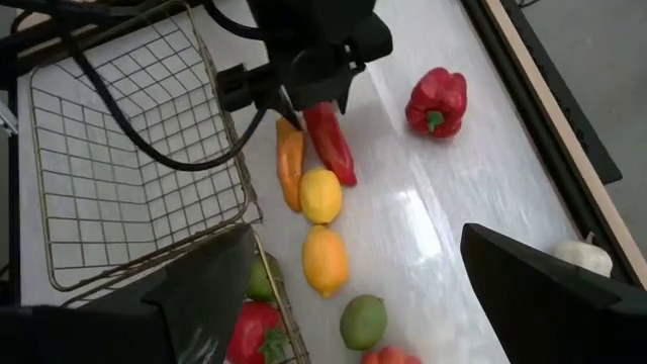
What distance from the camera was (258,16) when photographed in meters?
0.283

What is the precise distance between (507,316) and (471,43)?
45.5 centimetres

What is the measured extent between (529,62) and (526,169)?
0.148 meters

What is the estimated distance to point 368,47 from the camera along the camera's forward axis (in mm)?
322

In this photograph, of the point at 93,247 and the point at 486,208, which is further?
the point at 93,247

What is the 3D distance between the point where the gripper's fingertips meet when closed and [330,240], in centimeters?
26.9

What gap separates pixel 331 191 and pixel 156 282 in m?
0.324

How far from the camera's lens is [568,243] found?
347 millimetres

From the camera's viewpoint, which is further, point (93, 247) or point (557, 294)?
point (93, 247)

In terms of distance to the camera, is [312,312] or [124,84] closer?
[312,312]

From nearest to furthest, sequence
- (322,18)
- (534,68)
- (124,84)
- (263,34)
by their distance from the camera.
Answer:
(322,18) < (263,34) < (534,68) < (124,84)

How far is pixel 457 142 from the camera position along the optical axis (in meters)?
0.416

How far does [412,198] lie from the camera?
1.340 ft

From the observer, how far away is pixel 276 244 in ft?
1.386

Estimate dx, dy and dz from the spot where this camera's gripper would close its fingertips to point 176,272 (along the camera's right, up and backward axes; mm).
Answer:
(-43, -1, 39)

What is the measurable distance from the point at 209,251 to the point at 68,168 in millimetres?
573

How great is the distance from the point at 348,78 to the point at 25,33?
0.637m

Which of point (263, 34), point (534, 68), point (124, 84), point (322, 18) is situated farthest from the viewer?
point (124, 84)

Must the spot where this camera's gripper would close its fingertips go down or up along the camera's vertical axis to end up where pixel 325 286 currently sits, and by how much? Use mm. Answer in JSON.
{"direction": "down", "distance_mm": 94}

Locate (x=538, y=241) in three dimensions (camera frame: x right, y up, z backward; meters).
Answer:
(0.243, -0.066, -0.372)

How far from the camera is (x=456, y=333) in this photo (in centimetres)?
36.4

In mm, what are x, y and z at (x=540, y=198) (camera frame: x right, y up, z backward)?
(252, -18, -382)

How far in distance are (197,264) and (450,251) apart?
0.362 meters

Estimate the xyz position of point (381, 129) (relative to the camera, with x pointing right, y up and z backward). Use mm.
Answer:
(73, 72, -438)

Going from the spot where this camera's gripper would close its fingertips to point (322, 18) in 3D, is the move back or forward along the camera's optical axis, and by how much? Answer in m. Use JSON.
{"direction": "forward", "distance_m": 0.110}

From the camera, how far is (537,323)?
73 millimetres

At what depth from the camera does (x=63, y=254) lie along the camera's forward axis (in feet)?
1.549
